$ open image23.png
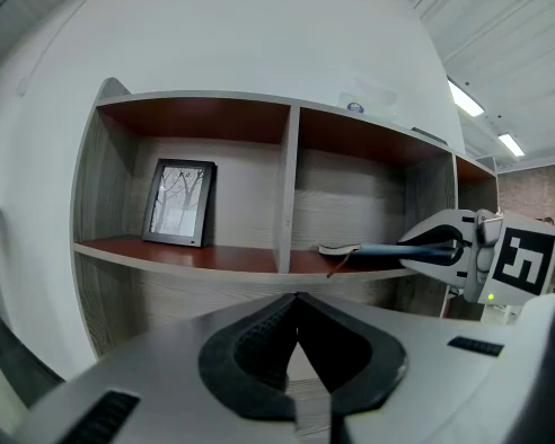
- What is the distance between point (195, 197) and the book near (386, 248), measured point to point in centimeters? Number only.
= 29.9
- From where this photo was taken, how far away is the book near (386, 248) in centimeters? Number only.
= 18.6
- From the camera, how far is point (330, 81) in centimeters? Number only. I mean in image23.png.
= 31.3
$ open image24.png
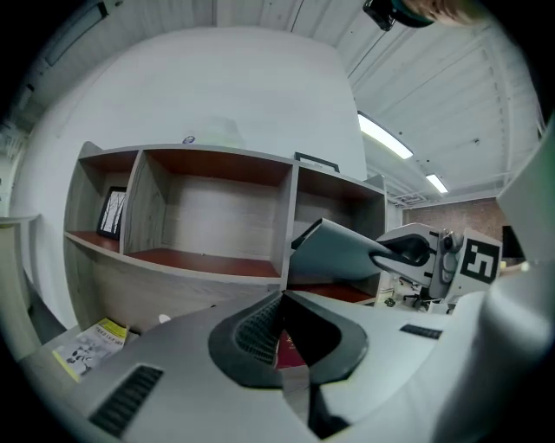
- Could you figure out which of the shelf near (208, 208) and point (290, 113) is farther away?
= point (290, 113)
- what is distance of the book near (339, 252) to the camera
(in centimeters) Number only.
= 19.6
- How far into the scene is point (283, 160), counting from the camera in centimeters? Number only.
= 22.0
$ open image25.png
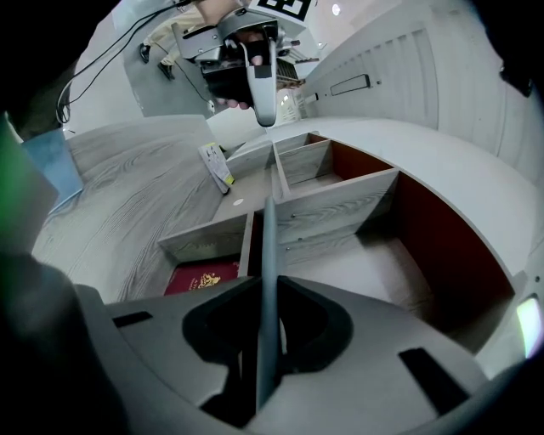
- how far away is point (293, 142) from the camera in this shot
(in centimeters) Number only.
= 67.3
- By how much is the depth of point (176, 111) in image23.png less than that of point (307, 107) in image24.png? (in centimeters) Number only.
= 19.4
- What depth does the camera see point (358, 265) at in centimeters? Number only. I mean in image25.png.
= 20.5
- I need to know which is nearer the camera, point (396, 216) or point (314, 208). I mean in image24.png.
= point (314, 208)
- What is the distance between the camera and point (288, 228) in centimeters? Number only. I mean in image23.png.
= 18.8
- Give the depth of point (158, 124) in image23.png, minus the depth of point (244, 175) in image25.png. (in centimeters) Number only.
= -55.0
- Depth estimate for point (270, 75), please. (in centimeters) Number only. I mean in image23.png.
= 30.1
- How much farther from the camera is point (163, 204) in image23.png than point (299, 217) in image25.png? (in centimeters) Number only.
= 5.0
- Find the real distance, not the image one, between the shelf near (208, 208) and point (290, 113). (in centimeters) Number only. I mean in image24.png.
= 41.5
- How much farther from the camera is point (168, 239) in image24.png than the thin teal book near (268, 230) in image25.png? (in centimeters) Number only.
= 15.1
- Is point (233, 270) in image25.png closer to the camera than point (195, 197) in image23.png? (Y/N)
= Y
